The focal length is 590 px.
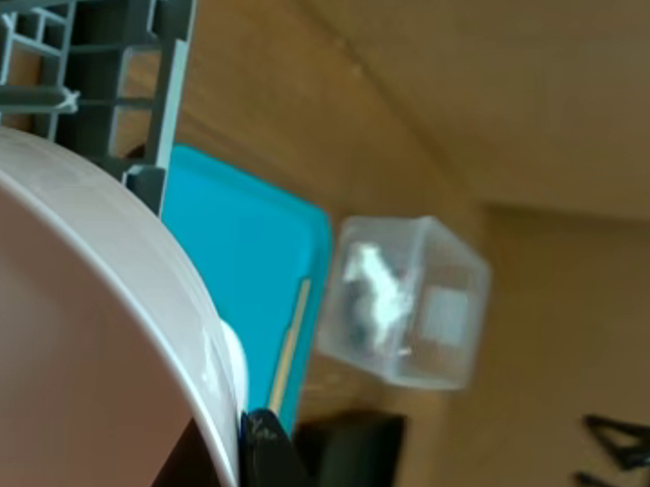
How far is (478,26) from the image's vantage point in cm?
55.4

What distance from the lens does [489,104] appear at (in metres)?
0.74

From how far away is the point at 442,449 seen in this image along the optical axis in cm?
124.5

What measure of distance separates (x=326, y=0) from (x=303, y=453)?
1.585 feet

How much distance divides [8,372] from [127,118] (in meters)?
0.21

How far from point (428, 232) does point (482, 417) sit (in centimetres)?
66.7

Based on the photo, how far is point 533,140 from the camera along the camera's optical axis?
2.736ft

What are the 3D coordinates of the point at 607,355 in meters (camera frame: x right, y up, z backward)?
(0.502, -0.201, -1.151)

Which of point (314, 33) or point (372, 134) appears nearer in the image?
point (314, 33)

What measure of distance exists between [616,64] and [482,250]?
0.72m

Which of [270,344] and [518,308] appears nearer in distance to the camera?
[270,344]

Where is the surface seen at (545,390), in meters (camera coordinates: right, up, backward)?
(0.407, -0.274, -1.183)

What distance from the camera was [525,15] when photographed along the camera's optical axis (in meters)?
0.52

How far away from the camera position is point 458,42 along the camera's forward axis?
0.59 meters

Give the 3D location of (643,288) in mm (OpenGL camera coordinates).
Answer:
(558, -79, -1139)

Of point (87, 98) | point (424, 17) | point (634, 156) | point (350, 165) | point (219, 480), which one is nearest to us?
point (219, 480)

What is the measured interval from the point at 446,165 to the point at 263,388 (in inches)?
21.86

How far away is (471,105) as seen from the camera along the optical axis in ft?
2.49

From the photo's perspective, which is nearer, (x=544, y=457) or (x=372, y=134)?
(x=372, y=134)

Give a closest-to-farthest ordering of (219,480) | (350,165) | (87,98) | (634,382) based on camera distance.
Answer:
(219,480), (87,98), (350,165), (634,382)

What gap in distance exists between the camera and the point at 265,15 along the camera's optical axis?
1.696 ft

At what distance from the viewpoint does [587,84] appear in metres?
0.63

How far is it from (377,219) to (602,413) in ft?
2.30
